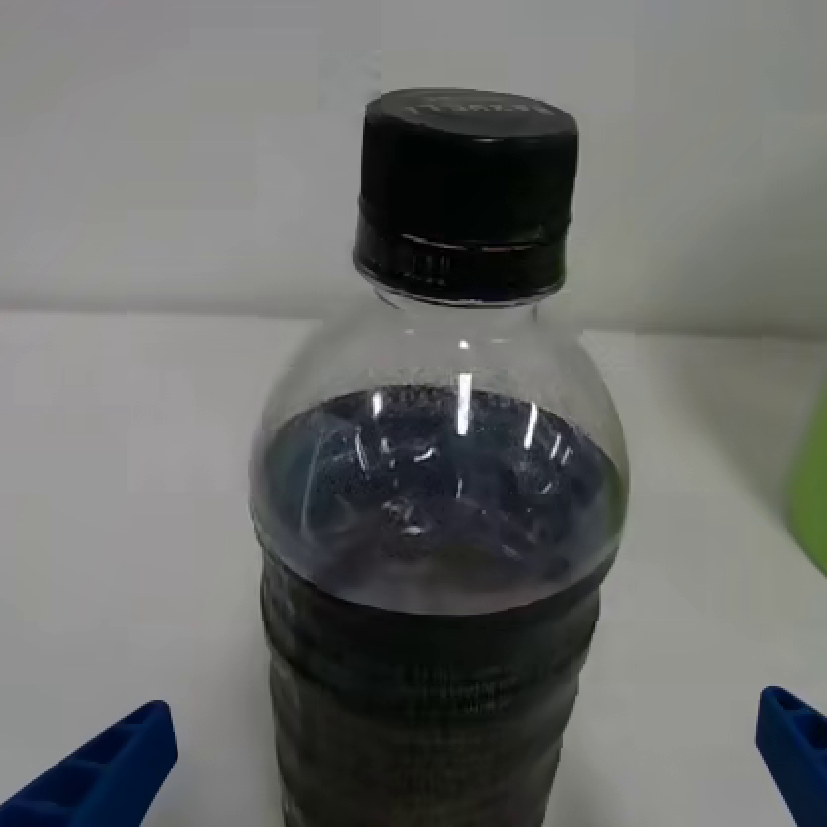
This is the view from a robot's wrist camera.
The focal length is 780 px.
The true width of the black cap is 3 cm.
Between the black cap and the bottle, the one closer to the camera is the black cap.
